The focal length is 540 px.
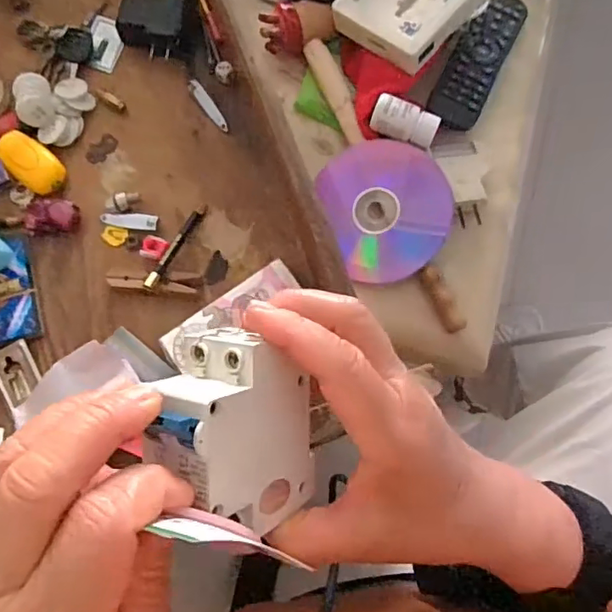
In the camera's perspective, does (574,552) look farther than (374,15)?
No

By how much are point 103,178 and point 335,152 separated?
0.632 ft

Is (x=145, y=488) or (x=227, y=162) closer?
(x=145, y=488)

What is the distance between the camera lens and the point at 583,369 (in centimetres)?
50.8

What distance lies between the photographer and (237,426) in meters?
0.198

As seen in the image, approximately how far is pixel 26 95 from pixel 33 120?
0.066 feet

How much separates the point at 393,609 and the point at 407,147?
0.330 m

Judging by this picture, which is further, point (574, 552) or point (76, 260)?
point (76, 260)

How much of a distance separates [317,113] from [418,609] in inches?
14.99

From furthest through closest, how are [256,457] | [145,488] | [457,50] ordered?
[457,50] > [256,457] > [145,488]

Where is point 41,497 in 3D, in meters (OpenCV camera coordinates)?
(-0.074, 0.054, 0.153)

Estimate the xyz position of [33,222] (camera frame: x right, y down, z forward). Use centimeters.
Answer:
(-21.1, -6.4, 42.7)

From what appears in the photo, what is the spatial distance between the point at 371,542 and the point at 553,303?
1.040m

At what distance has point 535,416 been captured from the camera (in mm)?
512

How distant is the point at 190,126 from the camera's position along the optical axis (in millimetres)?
465

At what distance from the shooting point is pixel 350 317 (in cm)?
22.0

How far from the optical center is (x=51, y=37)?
46.2 centimetres

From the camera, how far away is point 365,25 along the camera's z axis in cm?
44.0

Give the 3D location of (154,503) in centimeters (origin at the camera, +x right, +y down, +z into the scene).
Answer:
(-4.6, 6.1, 16.6)

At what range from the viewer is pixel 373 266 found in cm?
43.5

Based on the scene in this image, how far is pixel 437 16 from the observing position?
430mm

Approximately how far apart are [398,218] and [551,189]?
2.858 ft

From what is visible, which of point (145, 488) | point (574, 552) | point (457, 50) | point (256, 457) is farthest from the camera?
point (457, 50)
